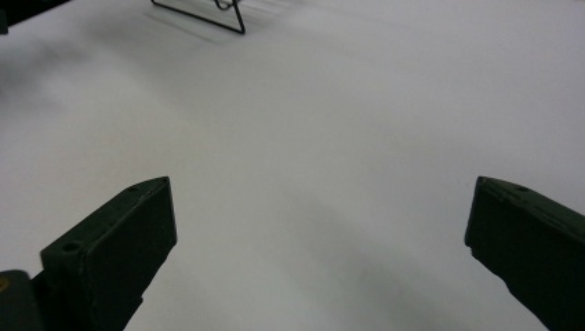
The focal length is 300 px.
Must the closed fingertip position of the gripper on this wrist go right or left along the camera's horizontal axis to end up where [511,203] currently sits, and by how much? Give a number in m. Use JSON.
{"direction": "right", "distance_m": 0.045}

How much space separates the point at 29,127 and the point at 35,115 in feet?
0.06

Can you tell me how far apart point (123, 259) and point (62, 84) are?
349mm

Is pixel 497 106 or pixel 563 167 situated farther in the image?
pixel 497 106

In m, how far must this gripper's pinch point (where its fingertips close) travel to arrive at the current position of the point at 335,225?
0.07

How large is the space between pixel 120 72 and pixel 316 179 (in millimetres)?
261

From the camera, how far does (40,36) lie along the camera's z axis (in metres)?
0.41

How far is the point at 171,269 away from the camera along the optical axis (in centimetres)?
17.2

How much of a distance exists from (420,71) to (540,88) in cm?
8.3

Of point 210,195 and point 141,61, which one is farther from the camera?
point 141,61

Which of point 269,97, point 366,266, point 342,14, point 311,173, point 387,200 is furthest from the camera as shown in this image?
point 342,14

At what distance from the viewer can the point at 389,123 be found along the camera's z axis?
0.21 meters

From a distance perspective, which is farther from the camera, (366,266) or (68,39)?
(68,39)

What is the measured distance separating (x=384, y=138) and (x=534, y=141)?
0.300ft

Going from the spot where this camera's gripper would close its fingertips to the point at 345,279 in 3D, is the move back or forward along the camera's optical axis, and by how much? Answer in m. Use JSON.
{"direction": "forward", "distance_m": 0.042}

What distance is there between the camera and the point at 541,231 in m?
0.07

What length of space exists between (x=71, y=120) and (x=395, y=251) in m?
0.30

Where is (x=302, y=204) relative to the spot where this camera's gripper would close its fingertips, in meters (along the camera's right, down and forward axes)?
(-0.002, 0.018, 0.073)

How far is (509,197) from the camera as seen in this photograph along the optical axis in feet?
0.24

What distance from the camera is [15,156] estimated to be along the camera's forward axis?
0.26 m

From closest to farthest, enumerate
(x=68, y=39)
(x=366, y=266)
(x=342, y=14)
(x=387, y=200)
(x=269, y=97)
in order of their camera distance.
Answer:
(x=366, y=266) → (x=387, y=200) → (x=269, y=97) → (x=342, y=14) → (x=68, y=39)

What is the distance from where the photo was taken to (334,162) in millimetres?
202

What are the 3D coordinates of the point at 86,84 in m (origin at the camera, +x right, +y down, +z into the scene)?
(-0.218, -0.085, 0.316)

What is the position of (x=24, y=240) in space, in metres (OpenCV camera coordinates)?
(-0.181, 0.051, 0.201)

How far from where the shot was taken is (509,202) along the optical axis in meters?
0.07

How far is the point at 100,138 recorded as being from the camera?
0.26 metres

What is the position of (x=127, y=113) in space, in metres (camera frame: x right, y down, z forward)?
(-0.150, -0.047, 0.272)
